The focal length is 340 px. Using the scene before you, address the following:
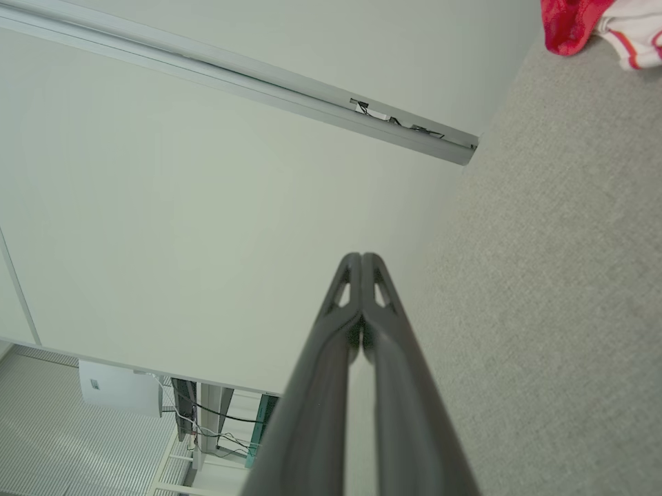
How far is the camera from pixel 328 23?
0.536 metres

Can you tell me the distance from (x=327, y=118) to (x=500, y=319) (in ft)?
1.697

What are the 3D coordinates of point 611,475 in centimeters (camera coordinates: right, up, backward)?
(12.3, -10.1, -13.1)

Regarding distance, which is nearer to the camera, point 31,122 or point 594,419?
point 594,419

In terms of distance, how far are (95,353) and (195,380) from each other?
33.0 centimetres

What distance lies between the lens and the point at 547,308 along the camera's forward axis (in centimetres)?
18.7

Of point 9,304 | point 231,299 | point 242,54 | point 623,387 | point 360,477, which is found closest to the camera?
point 623,387

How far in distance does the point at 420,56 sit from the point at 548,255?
1.591 feet

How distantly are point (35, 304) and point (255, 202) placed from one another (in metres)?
0.815

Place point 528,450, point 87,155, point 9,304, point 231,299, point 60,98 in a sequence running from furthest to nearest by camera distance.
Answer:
point 9,304
point 231,299
point 87,155
point 60,98
point 528,450

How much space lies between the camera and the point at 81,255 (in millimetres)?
915

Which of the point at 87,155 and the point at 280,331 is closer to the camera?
the point at 87,155

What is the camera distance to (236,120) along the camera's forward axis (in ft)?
2.148

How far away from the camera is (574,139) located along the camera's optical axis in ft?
0.645

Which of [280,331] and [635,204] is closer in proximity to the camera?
[635,204]

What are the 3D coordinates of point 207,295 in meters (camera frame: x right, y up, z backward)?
(-0.336, -0.130, -0.962)

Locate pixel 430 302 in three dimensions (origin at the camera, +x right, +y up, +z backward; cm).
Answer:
(10.8, -5.8, -35.4)

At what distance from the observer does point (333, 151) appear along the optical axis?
26.42 inches

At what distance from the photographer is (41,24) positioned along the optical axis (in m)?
0.592

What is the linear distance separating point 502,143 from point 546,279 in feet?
0.510

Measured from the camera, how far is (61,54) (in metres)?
0.623

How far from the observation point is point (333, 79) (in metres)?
0.590

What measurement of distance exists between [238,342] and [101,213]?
512 mm
